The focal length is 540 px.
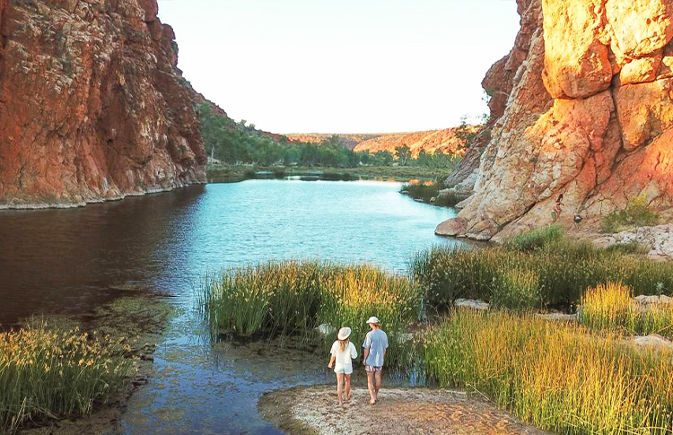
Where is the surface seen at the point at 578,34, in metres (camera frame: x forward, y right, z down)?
(32.19, 14.37, -10.88)

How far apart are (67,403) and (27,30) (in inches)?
1719

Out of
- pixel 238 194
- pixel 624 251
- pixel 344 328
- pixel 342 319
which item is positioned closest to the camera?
pixel 344 328

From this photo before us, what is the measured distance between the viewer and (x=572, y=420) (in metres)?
8.77

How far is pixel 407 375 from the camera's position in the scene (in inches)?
502

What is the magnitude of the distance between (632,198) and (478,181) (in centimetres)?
1600

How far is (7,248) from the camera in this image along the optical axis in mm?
27000

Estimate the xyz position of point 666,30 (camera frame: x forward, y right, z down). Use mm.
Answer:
(28719, 17486, -9945)

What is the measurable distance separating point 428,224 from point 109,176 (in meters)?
35.1

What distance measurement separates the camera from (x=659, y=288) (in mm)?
17469

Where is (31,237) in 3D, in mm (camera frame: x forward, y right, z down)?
(30609, -17218, 1116)

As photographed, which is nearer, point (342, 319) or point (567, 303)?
point (342, 319)

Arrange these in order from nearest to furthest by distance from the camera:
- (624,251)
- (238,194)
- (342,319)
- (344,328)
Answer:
(344,328) < (342,319) < (624,251) < (238,194)

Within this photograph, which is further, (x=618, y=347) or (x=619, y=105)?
(x=619, y=105)

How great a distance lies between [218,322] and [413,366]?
5.92 meters

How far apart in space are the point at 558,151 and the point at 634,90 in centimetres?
516

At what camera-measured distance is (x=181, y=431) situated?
32.4 ft

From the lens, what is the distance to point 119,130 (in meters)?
61.9

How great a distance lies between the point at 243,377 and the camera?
41.3 ft

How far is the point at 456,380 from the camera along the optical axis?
38.0 ft

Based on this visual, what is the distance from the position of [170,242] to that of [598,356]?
87.4 ft

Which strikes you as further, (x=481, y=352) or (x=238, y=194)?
(x=238, y=194)

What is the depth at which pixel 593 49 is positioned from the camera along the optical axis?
31.6 meters
